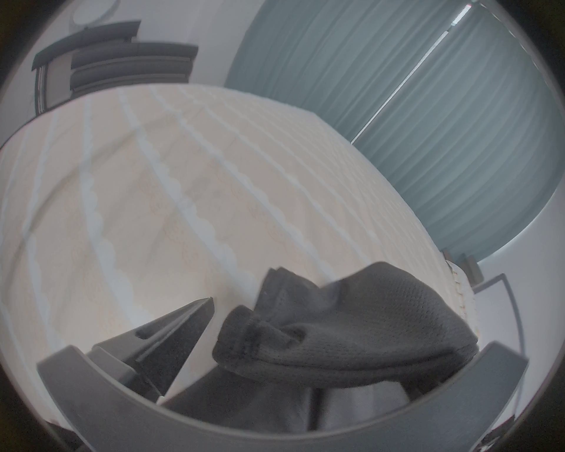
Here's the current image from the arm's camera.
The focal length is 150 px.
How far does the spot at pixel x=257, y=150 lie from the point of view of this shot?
232mm
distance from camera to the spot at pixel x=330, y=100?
1000mm
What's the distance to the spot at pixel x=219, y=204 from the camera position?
142mm
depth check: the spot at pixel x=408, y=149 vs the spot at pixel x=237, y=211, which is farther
the spot at pixel x=408, y=149
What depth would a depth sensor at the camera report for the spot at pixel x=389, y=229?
336mm
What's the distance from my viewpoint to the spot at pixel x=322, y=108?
1068mm
